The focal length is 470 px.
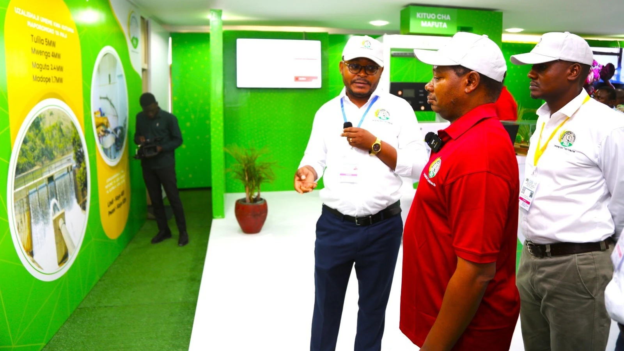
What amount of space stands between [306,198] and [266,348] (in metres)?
4.40

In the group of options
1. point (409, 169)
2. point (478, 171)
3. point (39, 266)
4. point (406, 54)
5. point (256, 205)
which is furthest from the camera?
point (406, 54)

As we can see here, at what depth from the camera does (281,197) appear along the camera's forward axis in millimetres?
7180

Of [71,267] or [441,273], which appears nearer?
[441,273]

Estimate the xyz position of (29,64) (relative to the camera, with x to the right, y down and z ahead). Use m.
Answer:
(-1.68, -0.66, 2.81)

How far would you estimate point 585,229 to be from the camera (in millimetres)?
1730

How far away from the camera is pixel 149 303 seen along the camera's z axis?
365 cm

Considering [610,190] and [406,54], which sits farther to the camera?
[406,54]

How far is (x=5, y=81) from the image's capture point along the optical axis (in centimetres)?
253

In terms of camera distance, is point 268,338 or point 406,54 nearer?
point 268,338

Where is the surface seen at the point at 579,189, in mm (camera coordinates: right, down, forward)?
(982, 51, 1737)

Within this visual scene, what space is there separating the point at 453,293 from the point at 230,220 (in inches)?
188

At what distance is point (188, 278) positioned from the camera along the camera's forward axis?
419 cm

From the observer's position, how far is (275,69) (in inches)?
285

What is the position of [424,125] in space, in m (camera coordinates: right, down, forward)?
(1.23, -0.54, 5.16)

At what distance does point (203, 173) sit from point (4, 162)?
18.2 feet

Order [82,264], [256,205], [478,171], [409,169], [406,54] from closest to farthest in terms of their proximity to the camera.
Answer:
[478,171] → [409,169] → [82,264] → [256,205] → [406,54]

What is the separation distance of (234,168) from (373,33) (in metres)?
3.72

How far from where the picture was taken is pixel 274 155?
7.62 m

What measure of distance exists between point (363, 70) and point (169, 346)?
2.09 metres

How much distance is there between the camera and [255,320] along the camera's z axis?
10.4ft

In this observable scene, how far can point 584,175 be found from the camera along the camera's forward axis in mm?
1730

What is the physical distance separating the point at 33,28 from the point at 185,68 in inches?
192
